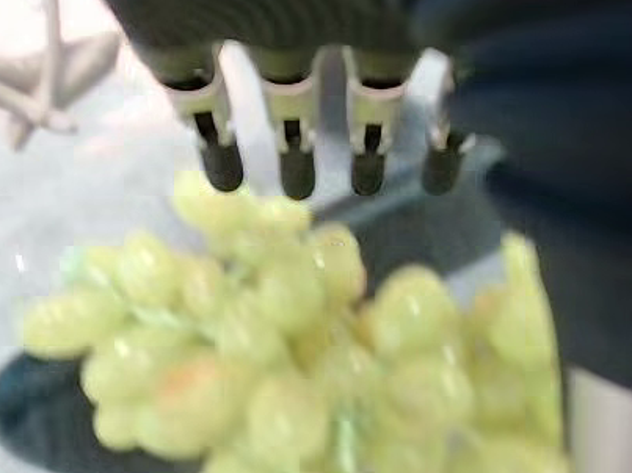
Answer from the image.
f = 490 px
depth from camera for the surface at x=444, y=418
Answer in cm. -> 12.1 centimetres
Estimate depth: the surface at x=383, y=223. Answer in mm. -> 252 millimetres
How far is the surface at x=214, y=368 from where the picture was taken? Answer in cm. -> 13.2 centimetres
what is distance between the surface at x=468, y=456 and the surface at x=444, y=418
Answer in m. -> 0.011 metres
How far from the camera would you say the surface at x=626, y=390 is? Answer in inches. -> 2.4 inches
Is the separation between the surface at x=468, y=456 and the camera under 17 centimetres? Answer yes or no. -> Yes
